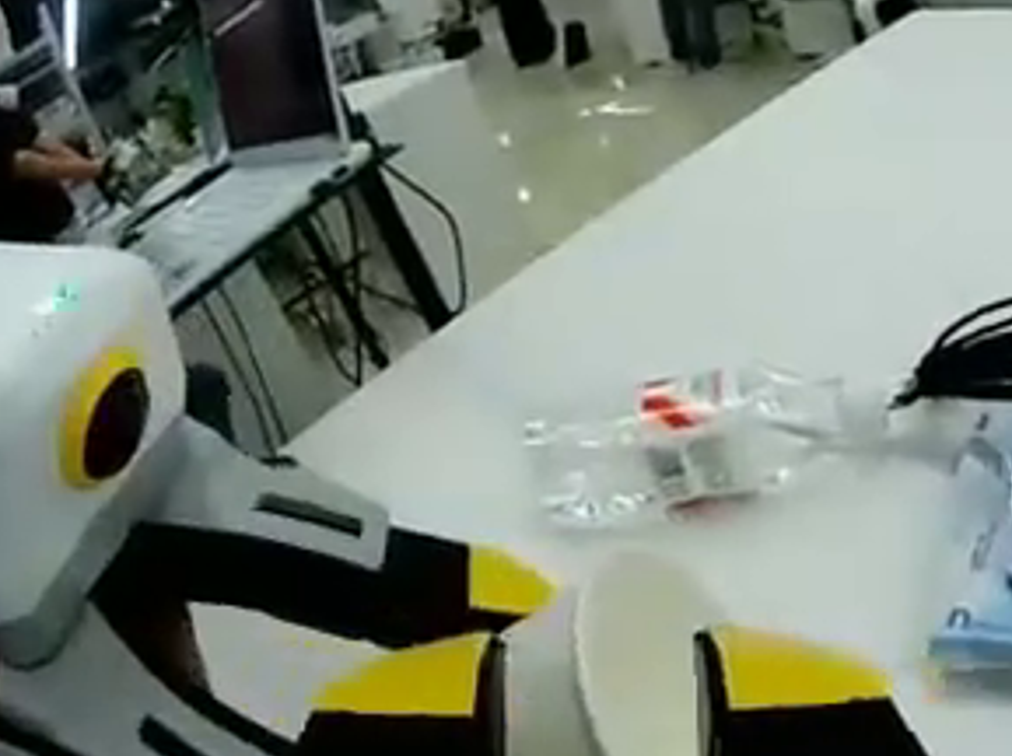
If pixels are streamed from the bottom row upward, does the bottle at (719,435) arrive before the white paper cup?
No.

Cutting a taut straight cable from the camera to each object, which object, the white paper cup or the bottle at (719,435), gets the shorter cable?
The white paper cup.

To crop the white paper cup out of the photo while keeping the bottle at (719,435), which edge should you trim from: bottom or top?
Bottom.

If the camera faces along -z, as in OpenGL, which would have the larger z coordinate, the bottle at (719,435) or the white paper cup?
The white paper cup.

